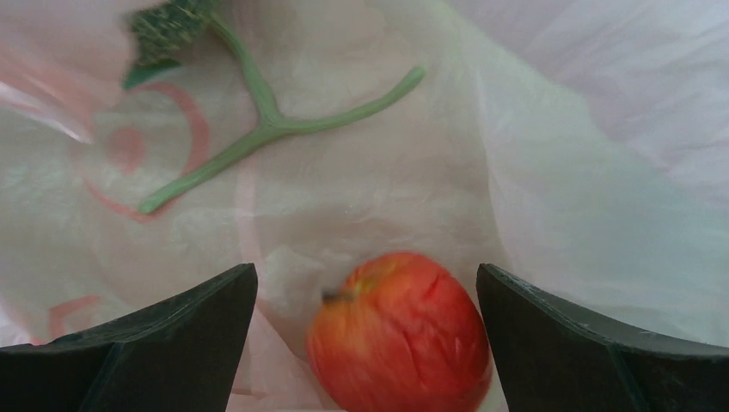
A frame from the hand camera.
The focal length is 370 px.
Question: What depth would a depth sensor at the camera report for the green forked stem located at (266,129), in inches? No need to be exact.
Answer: 7

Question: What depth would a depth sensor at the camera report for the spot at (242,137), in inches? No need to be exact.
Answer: 7

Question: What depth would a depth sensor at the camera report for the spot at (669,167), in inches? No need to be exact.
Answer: 7

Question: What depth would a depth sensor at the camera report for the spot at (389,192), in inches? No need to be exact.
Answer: 7

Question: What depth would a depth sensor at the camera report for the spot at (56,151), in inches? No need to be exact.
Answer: 7

